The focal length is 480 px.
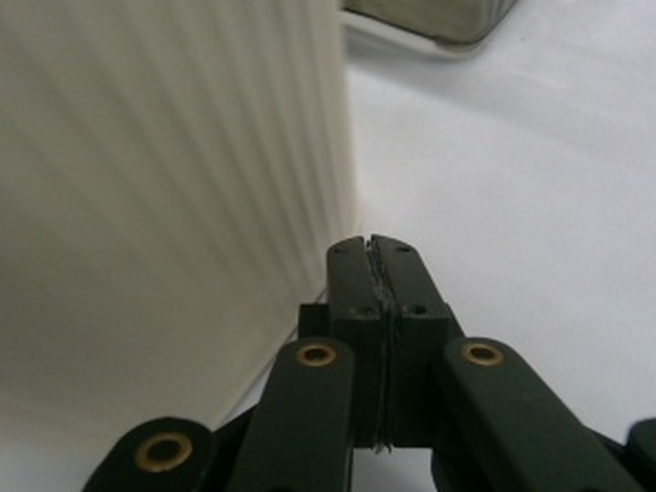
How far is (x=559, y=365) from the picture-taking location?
10.9 centimetres

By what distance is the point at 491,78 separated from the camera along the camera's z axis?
0.15m

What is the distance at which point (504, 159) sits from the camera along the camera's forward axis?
0.14m

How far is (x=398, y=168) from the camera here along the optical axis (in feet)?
0.46

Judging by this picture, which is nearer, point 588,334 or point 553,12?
point 588,334

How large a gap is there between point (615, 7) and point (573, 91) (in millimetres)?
44

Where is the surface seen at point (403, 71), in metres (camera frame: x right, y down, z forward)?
(0.025, -0.058, 0.161)

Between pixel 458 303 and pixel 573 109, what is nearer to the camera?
pixel 458 303

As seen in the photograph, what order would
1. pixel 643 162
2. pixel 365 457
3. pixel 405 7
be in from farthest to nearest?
pixel 405 7 > pixel 643 162 > pixel 365 457

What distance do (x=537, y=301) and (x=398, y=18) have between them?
0.338 feet

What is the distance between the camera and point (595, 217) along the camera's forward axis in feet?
0.41

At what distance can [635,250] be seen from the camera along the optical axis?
0.12 m

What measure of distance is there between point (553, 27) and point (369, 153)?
0.08 meters

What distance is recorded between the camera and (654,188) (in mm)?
129

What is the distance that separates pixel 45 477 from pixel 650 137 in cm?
18.1

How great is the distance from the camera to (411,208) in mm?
134

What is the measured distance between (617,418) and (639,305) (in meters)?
0.03

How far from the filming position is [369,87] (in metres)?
0.16

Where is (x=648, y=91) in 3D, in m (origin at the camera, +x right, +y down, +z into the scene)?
(0.097, -0.047, 0.145)

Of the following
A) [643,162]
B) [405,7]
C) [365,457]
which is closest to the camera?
[365,457]

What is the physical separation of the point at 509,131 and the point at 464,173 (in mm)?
21

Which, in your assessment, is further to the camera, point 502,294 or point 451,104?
point 451,104

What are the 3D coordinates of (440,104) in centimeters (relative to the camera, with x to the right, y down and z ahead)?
(3.5, -4.5, 15.2)
